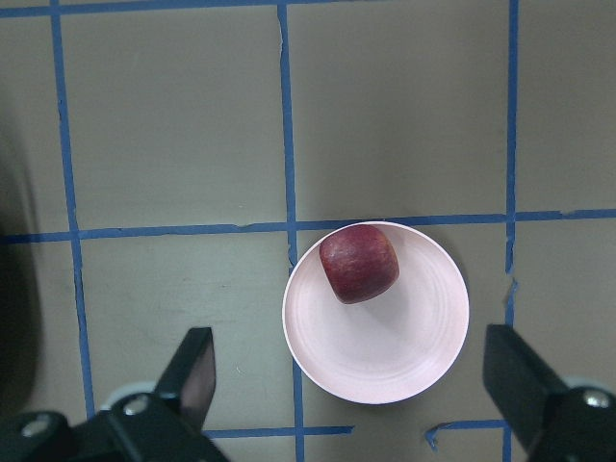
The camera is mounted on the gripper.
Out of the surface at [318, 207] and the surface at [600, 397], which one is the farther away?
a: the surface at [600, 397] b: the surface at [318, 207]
b
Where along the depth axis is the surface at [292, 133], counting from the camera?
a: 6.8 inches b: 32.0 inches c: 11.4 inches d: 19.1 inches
d
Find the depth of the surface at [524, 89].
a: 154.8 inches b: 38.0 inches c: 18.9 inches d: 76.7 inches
c
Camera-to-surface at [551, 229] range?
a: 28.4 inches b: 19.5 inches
b
